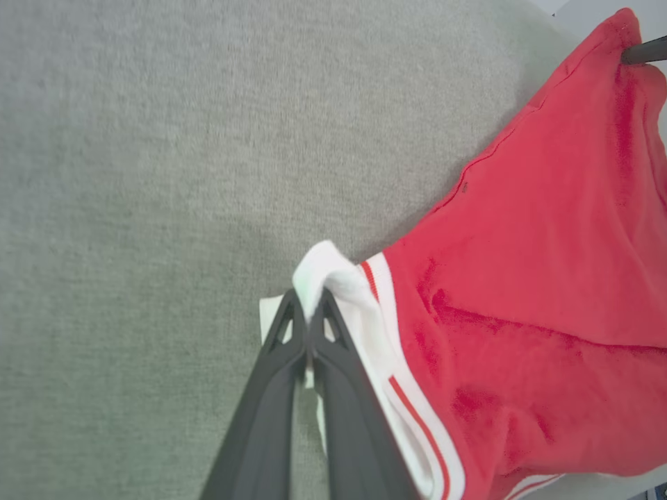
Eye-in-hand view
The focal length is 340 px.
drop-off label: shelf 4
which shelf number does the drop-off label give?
shelf 4
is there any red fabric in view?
yes, there is
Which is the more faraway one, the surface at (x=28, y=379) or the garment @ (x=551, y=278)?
The garment @ (x=551, y=278)
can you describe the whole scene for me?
a red piece of clothing with white striped trim is bunched up on a plain grey fabric surface. dark gripper fingers reach in from the bottom and pinch the white edge of it. another dark tool tip is at the upper right, touching the red cloth.
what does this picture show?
a dark gripper holding the white trim of a red garment over a grey cloth surface.
